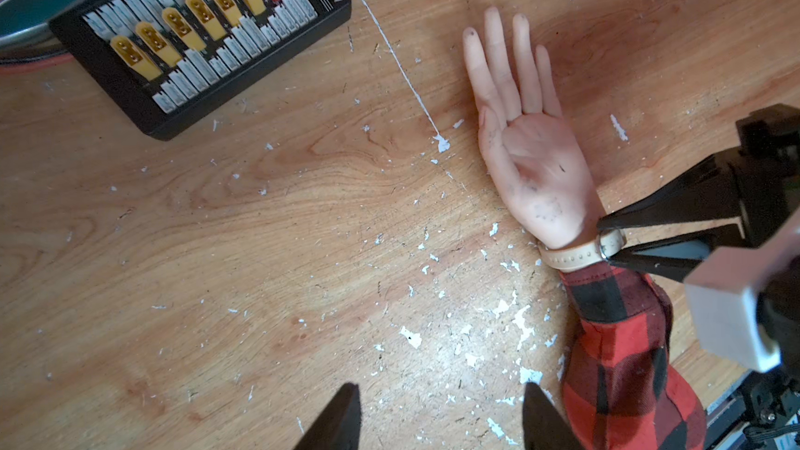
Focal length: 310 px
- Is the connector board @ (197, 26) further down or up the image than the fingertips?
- Up.
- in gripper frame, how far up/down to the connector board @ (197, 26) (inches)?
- Up by 4.0 inches.
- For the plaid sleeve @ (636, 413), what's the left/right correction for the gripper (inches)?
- Right by 5.7 inches.
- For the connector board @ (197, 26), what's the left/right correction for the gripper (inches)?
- Left by 5.5 inches.
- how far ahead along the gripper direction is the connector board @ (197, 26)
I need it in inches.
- 5.7 inches.
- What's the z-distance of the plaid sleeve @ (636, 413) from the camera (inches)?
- 9.0 inches.
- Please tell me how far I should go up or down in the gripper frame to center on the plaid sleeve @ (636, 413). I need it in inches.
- Down by 5.2 inches.
